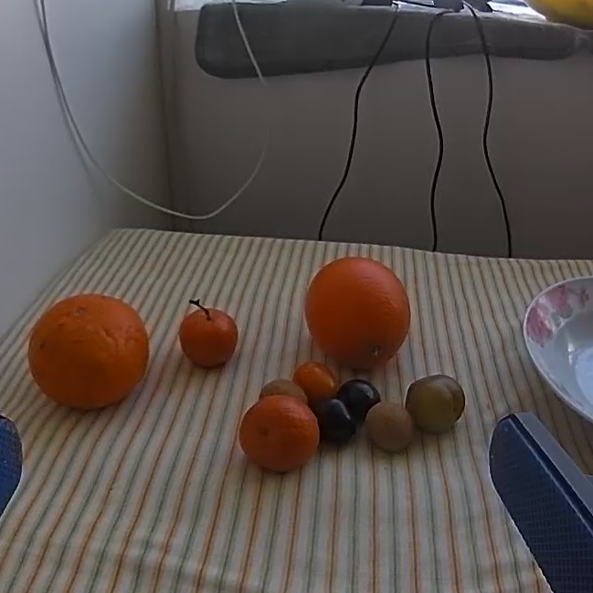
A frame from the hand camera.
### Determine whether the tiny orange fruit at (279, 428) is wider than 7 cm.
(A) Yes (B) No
(B) No

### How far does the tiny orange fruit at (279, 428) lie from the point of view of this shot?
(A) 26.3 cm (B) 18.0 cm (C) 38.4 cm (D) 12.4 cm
(A) 26.3 cm

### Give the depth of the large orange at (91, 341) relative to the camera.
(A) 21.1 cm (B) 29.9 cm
(B) 29.9 cm

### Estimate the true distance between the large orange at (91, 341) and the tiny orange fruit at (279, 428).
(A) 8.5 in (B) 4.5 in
(B) 4.5 in

